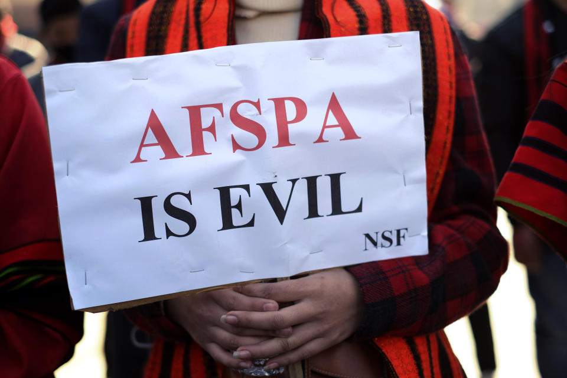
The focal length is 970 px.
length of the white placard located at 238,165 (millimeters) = 410
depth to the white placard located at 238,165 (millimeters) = 1077
